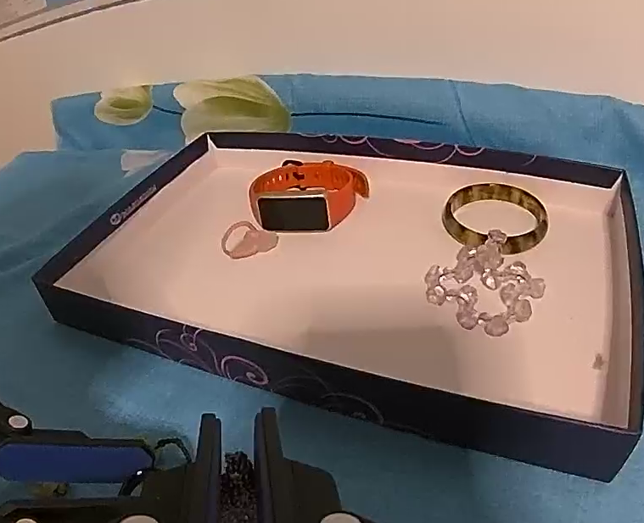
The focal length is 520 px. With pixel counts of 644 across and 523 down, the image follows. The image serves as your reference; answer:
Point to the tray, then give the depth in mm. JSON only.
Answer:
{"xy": [316, 385], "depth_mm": 195}

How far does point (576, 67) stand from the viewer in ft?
1.061

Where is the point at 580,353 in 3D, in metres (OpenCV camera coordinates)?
(0.116, 0.037, 0.208)

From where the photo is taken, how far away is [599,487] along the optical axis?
6.18 inches

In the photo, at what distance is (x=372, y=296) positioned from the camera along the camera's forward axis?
255 mm

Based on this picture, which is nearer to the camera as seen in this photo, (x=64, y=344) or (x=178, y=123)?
(x=64, y=344)

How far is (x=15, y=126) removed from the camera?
64.5 cm

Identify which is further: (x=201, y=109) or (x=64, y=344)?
(x=201, y=109)

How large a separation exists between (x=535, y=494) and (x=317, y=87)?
342 mm

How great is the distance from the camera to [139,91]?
1.613ft

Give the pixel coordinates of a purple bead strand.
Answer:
(241,520)

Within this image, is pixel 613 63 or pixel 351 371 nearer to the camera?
pixel 351 371

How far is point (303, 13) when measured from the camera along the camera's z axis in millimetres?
391

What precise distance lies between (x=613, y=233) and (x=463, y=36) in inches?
7.04

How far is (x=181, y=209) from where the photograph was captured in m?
0.347

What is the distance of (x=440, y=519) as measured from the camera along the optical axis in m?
0.160

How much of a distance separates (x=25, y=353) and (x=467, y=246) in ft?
0.816

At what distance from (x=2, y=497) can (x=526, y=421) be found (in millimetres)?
211

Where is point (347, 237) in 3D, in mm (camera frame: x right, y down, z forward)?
(15, -13, 296)
